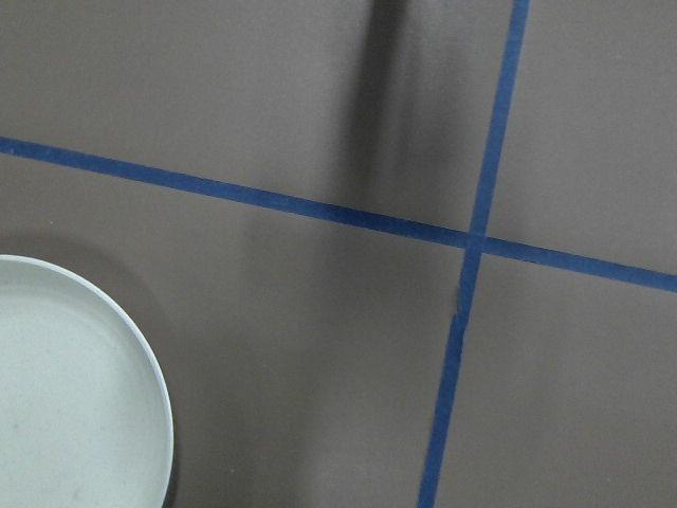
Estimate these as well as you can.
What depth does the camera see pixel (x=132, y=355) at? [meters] Depth: 0.283m.
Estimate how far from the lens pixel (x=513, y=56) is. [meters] Somewhere near 0.300m.
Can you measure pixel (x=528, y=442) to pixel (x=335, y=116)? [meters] Around 0.228m, point to point.
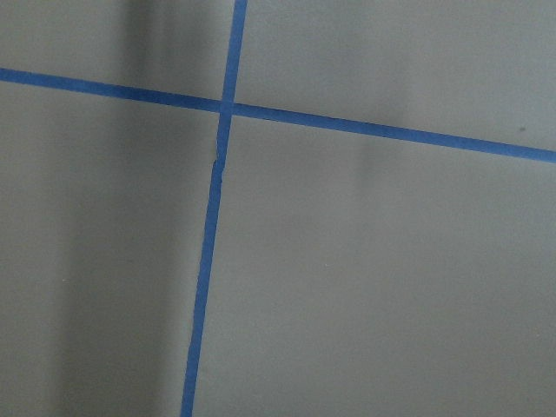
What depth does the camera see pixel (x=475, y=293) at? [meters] Depth: 0.358m.
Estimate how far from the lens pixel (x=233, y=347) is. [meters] Somewhere near 0.348m.
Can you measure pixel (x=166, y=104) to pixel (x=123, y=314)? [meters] Around 0.180m, point to point.
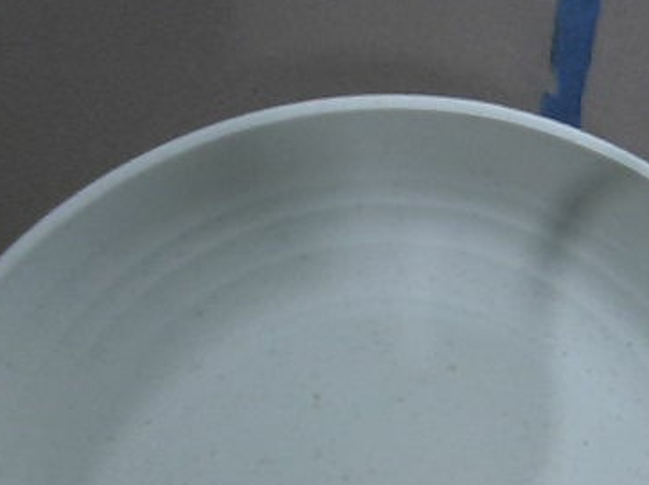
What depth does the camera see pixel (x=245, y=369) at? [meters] Depth: 0.189m.
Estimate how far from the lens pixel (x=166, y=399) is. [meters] Somewhere near 0.189m.
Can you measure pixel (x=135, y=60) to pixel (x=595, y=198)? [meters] Around 0.107m, point to point.
